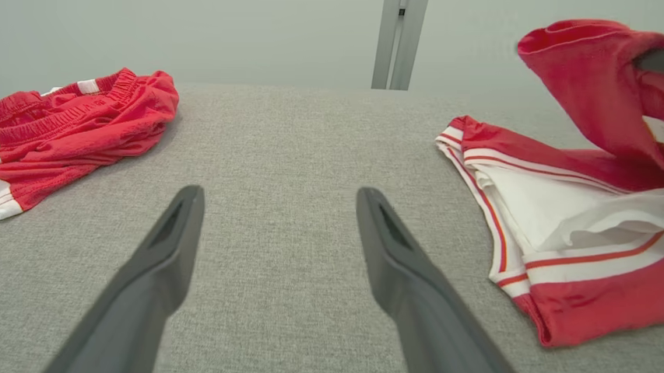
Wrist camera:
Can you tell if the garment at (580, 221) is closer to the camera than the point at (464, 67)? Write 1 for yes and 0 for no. 1
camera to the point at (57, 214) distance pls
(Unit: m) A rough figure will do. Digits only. 0.25
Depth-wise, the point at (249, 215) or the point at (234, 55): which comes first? point at (249, 215)
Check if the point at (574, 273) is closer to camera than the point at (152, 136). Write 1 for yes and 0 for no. 1
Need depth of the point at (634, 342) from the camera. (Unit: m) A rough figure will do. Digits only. 0.23
